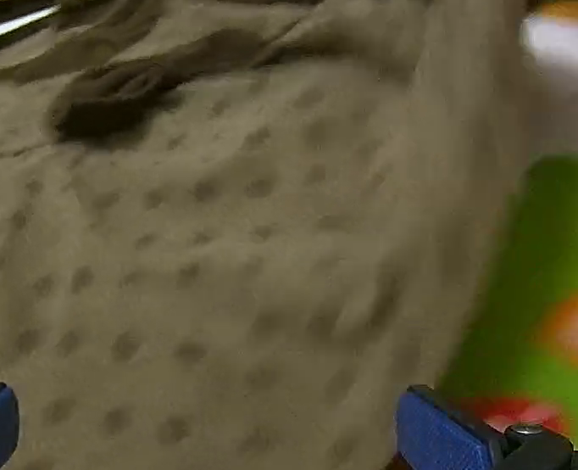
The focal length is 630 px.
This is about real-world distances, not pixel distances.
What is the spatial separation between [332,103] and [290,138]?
0.106 feet

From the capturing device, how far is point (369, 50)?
31.8 centimetres

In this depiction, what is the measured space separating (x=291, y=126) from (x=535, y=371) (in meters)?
0.142

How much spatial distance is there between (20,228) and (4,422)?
0.136 metres

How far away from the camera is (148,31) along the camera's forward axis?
391 millimetres

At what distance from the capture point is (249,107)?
279 mm

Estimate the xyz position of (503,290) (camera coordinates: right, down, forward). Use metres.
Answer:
(0.074, 0.019, 0.212)

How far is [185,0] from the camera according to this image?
400mm

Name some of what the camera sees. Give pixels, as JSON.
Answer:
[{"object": "brown dotted corduroy dress", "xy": [170, 255]}]

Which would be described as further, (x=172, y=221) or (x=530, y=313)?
(x=172, y=221)

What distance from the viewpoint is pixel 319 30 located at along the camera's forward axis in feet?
1.082

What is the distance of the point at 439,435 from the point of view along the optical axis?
0.118 m

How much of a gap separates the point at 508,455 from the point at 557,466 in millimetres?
15

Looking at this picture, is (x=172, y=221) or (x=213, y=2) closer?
(x=172, y=221)

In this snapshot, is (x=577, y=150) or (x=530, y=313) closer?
(x=530, y=313)

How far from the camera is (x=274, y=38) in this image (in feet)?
1.083

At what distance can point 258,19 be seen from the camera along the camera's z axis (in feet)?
1.125

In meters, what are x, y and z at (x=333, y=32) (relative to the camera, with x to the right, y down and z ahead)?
(0.025, -0.107, 0.328)
